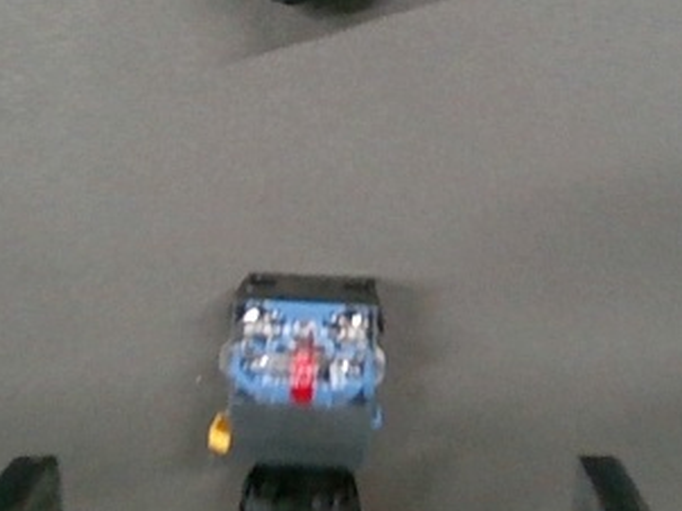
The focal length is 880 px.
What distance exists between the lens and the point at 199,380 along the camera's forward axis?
0.750 ft

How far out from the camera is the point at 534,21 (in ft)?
0.685

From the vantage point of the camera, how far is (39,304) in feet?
0.738

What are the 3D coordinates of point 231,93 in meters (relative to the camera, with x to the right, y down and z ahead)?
(-0.027, -0.040, 0.214)

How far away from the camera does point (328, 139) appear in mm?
216

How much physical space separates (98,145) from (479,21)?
9.9 cm

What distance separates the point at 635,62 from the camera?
21.0 centimetres

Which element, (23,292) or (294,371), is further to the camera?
(23,292)

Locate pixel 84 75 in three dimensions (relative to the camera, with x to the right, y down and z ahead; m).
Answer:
(-0.063, -0.044, 0.213)

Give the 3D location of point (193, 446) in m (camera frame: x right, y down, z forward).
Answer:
(-0.038, 0.049, 0.232)

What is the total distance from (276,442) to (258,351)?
2.2 cm

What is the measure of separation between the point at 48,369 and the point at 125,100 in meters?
0.072

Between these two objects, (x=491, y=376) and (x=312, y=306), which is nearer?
(x=312, y=306)

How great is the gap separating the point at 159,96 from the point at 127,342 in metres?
0.063

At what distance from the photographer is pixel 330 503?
0.207m

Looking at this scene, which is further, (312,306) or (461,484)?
(461,484)

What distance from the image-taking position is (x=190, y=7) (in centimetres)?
21.0

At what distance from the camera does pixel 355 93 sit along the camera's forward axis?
213 millimetres

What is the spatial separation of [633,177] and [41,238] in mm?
149

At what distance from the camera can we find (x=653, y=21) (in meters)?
0.208

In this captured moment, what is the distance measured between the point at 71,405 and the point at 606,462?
14.1 cm
